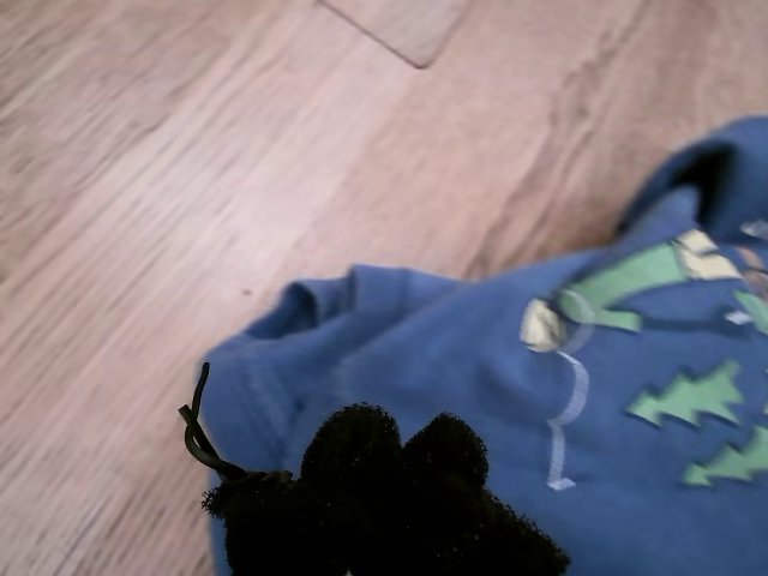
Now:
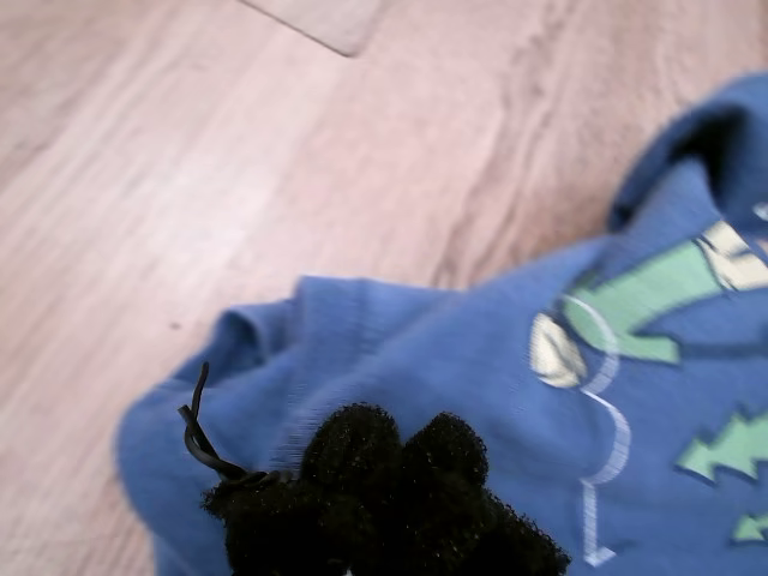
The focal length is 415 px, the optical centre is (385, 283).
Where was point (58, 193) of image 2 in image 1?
[161, 168]
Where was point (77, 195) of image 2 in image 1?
[177, 170]
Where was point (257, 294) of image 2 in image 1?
[319, 268]
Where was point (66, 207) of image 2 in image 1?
[168, 180]
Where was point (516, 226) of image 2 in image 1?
[546, 229]
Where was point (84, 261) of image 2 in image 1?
[181, 226]
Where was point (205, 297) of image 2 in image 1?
[277, 266]
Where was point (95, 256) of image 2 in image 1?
[190, 223]
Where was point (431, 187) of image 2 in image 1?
[472, 189]
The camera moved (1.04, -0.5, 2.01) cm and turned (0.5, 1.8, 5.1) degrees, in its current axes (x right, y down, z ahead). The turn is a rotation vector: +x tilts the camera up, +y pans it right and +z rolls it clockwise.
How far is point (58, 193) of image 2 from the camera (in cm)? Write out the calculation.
Same point in image 1: (161, 168)
Lens distortion: small
Without the rotation = (161, 168) rotated by (-0.5, -1.8, -5.1) degrees = (135, 191)
Disparity in x = 135 - 58 = 77 px
Pixels from centre = 135 - 385 = -250 px
Depth = (focal length × move right - pixels from centre × move ahead) / disparity = (415 × 1.04 - (-250) × 2.01) / 77 = (431.6 - (-502.5)) / 77 = 934.1 / 77 = 12.1 cm
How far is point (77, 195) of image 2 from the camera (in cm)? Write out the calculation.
Same point in image 1: (177, 170)
Lens distortion: small
Without the rotation = (177, 170) rotated by (-0.5, -1.8, -5.1) degrees = (152, 192)
Disparity in x = 152 - 77 = 75 px
Pixels from centre = 152 - 385 = -233 px
Depth = (focal length × move right - pixels from centre × move ahead) / disparity = (415 × 1.04 - (-233) × 2.01) / 75 = (431.6 - (-468.33)) / 75 = 899.93 / 75 = 12.0 cm
